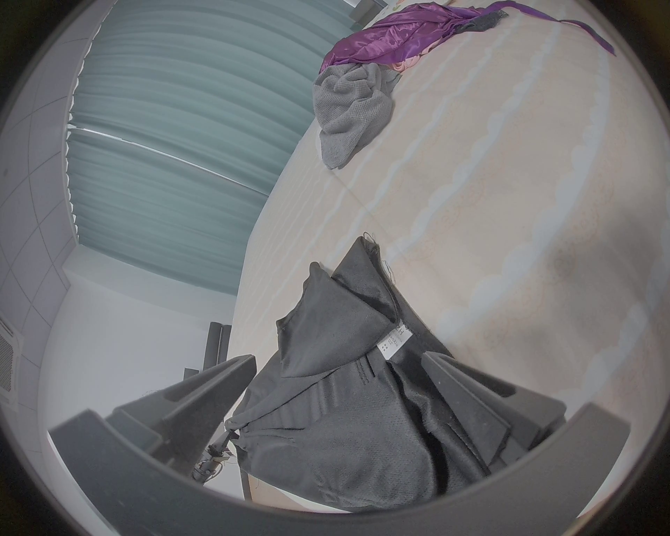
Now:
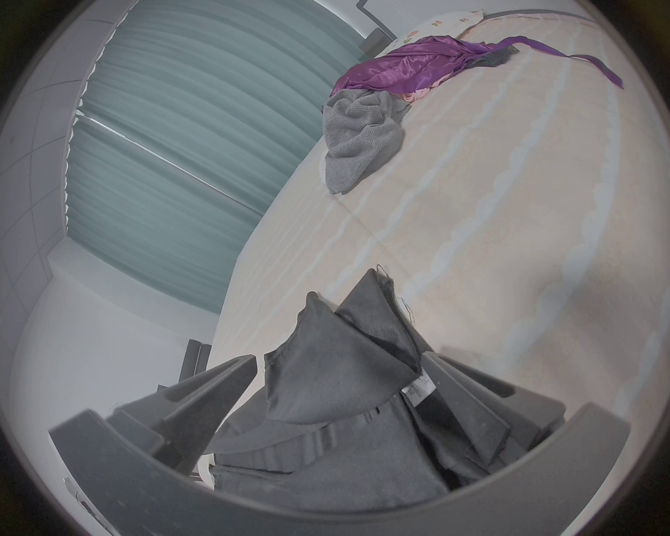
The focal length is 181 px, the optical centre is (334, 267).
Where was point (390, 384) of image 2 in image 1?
[373, 332]
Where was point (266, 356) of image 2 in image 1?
[278, 322]
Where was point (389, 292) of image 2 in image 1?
[375, 256]
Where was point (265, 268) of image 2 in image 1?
[275, 246]
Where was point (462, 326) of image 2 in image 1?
[434, 282]
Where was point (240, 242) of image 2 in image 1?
[250, 224]
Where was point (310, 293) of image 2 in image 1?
[312, 263]
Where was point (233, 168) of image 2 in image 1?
[235, 152]
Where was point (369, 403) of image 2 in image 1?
[357, 350]
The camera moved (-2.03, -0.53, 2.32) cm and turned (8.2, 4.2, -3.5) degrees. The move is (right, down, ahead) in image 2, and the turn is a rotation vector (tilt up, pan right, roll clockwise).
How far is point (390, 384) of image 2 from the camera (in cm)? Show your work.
Same point in image 1: (373, 332)
Lens distortion: too large to triangulate
Depth ≈ 10.2 cm
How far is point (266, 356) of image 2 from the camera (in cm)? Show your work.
Same point in image 1: (278, 322)
Lens distortion: too large to triangulate
Depth ≈ 23.4 cm
